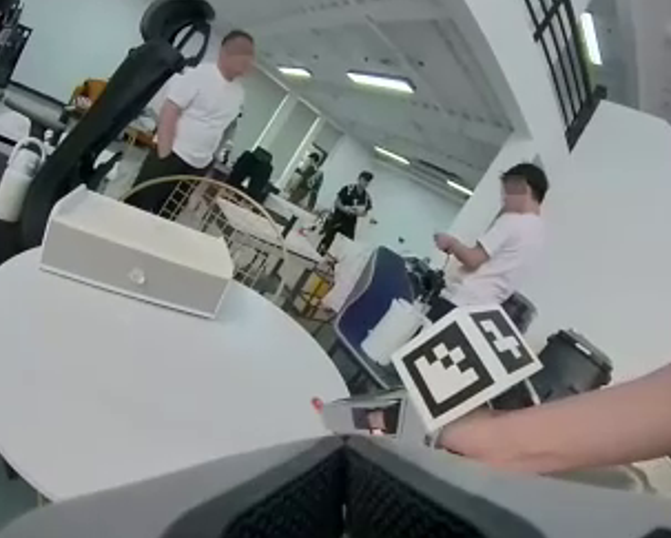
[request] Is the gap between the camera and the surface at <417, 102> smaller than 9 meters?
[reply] Yes
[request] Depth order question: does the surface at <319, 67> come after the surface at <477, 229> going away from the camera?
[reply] Yes
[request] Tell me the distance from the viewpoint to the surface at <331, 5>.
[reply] Roughly 3.07 meters
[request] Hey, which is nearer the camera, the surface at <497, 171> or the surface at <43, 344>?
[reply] The surface at <43, 344>
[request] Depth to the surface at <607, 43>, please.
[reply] Roughly 3.40 meters
